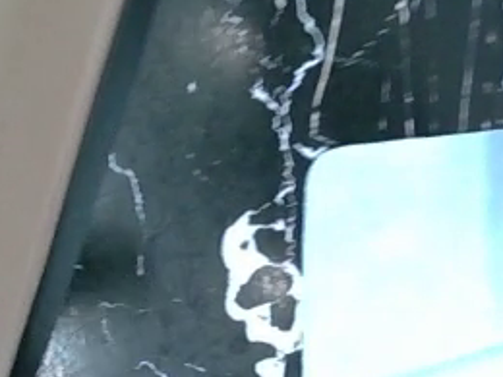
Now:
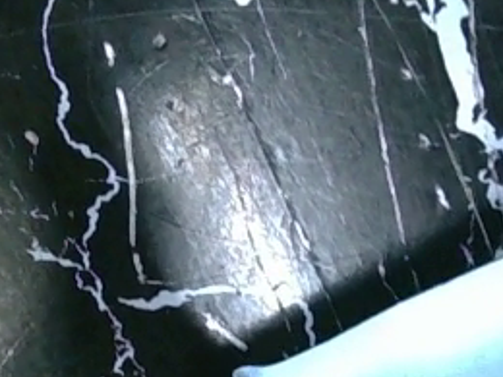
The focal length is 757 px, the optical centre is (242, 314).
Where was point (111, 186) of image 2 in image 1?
[315, 57]
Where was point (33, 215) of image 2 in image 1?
[263, 62]
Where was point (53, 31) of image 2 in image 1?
out of view
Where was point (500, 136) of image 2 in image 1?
out of view
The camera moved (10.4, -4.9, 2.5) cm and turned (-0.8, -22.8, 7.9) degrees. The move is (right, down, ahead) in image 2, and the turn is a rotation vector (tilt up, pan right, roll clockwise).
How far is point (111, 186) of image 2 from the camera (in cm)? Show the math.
In image 1: (315, 57)
Lens distortion: small
Corrected for the turn = (315, 57) rotated by (0.8, 22.8, -7.9) degrees = (606, -18)
Shift in x = 606 − 111 = 495 px
Pixels from centre = 606 − 242 = 364 px
Depth = (focal length × move right − pixels from centre × move ahead) ÷ shift = (757 × 10.4 − 364 × 2.5) ÷ 495 = (7872.8 − 910) ÷ 495 = 6962.8 ÷ 495 = 14.1 cm
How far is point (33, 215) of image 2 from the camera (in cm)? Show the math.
In image 1: (263, 62)
Lens distortion: small
Corrected for the turn = (263, 62) rotated by (0.8, 22.8, -7.9) degrees = (544, 5)
Shift in x = 544 − 33 = 511 px
Pixels from centre = 544 − 242 = 302 px
Depth = (focal length × move right − pixels from centre × move ahead) ÷ shift = (757 × 10.4 − 302 × 2.5) ÷ 511 = (7872.8 − 755) ÷ 511 = 7117.8 ÷ 511 = 13.9 cm
